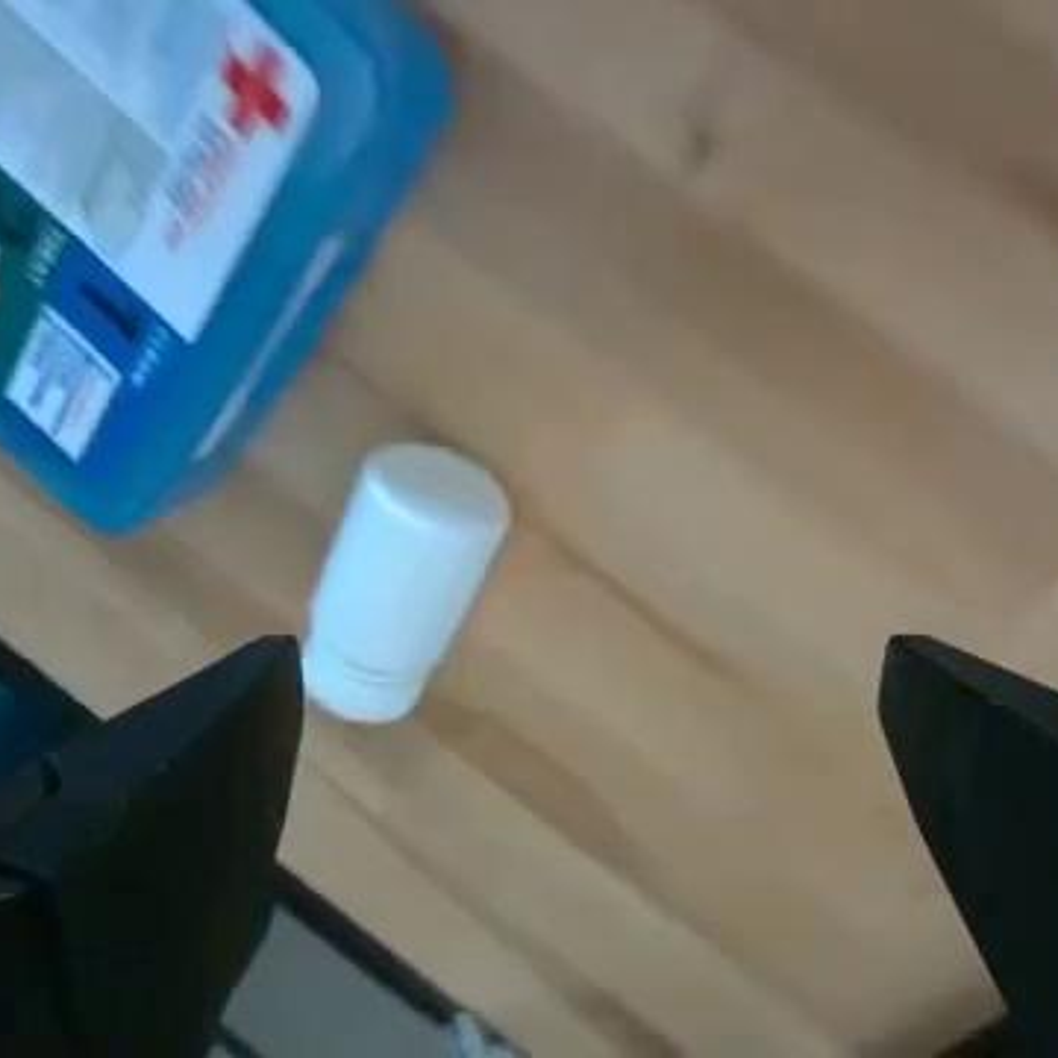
The physical length of the small white pill bottle at pixel x=401, y=574 comes to roughly 0.077 m.
From the image, the width of the small white pill bottle at pixel x=401, y=574 is estimated at 0.040 m.
